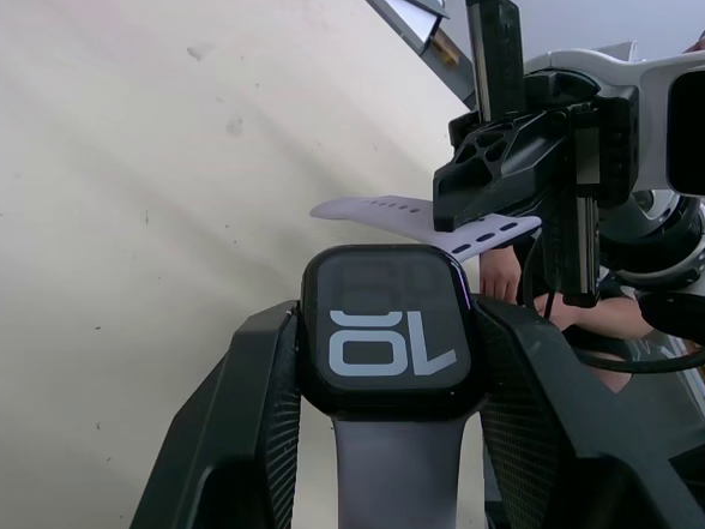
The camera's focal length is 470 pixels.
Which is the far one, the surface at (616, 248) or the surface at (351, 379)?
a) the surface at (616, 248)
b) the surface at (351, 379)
a
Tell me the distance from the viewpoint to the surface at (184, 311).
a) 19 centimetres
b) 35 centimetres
a
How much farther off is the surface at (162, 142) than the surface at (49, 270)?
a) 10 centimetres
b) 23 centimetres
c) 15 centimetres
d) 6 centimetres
d
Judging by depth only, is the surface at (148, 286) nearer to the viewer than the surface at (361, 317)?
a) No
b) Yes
a
